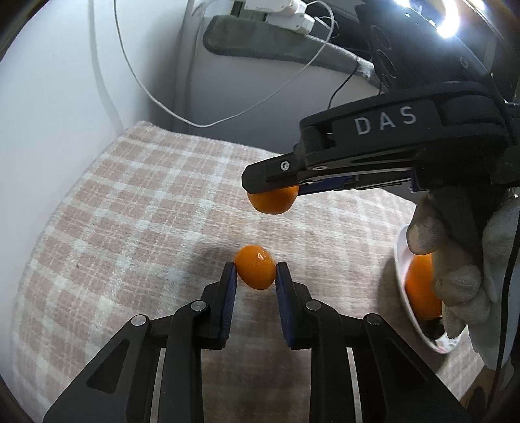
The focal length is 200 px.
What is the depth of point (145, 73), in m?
0.22
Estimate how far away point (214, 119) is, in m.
0.39
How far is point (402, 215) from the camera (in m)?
0.27
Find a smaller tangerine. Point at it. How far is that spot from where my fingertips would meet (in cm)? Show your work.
Where the fingertips would meet: at (255, 268), depth: about 13.1 cm
Smaller tangerine: at (255, 265), depth: about 11.2 cm
Ahead = object depth - fingertip depth = 11.2 - 13.1 = -1.9 cm
Right of the fingertips: about 0.0 cm
Down from the fingertips: about -0.7 cm
Distance = sqrt(ahead^2 + right^2 + down^2) = sqrt((-1.9)^2 + 0.0^2 + (-0.7)^2) = 2.0 cm
